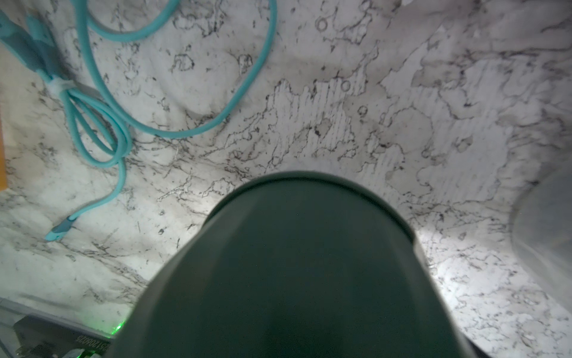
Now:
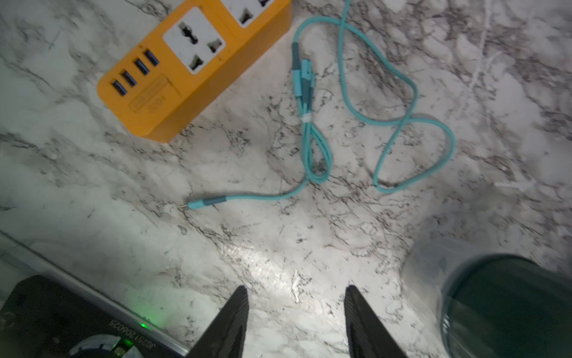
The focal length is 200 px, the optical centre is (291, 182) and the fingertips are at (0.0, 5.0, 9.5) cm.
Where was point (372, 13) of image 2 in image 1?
out of view
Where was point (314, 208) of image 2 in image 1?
[152, 190]
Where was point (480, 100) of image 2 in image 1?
out of view
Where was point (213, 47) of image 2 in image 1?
out of view
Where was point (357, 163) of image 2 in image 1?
[162, 107]
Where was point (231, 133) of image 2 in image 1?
[36, 149]
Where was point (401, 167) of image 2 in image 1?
[218, 80]
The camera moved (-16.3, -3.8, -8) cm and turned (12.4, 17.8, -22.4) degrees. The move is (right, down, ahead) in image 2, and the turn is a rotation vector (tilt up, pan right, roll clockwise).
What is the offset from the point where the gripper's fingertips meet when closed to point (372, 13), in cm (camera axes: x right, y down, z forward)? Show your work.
Match in image 1: out of view, so can't triangulate
Estimated depth ≈ 18.1 cm
Right of the camera ≈ 7.3 cm
Down from the camera ≈ -14.3 cm
Offset = (right, down, depth) - fingertips = (7.3, -14.3, 18.1) - (0.0, 5.0, 9.5) = (7.3, -19.3, 8.6) cm
Would closing now pinch that exact spot? no
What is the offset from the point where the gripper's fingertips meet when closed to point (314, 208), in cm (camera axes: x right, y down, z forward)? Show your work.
Match in image 1: (152, 190)
Lens distortion: small
With the camera's turn undone = (152, 190) rotated by (-12.4, -17.8, 22.4) degrees = (32, 155)
Shift in x = 32 - 314 = -282 px
Pixels from centre = 32 - 291 = -259 px
Depth = (focal length × move right - pixels from centre × move ahead) / shift = (200 × (-16.3) - (-259) × (-8)) / (-282) = (-3260 - 2072) / (-282) = -5332 / (-282) = 18.9 cm
Right of the camera ≈ 2.1 cm
Down from the camera ≈ 2.3 cm
Offset = (right, down, depth) - fingertips = (2.1, 2.3, 18.9) - (0.0, 5.0, 9.5) = (2.1, -2.7, 9.4) cm
Would closing now pinch that exact spot? no
